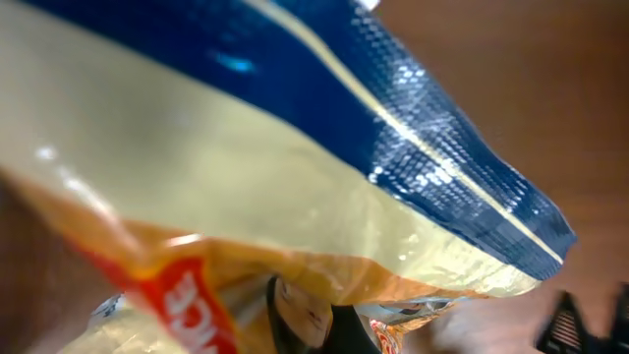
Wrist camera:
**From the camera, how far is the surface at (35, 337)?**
36.0 cm

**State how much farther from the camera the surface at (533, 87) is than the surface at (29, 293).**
20.0 cm

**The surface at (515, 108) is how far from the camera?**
54.7 cm

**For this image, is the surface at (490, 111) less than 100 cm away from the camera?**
yes

